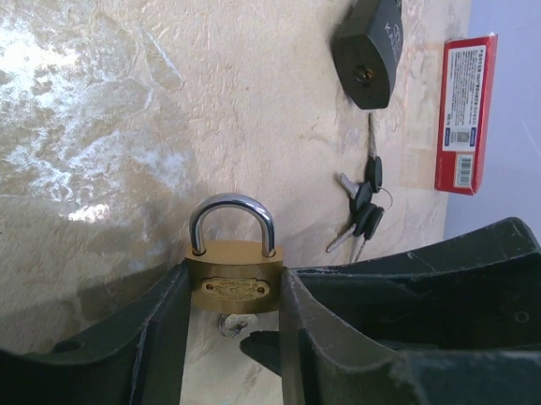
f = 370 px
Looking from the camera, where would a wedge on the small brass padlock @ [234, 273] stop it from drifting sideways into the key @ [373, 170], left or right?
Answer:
right
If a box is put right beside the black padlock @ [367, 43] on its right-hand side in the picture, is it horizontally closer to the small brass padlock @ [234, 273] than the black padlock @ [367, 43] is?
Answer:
no
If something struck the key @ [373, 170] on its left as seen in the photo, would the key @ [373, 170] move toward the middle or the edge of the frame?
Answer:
the edge
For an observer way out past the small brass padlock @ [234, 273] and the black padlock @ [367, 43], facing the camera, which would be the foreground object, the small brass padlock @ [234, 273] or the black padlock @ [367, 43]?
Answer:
the black padlock
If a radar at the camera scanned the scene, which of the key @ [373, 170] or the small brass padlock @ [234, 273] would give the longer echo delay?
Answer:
the key
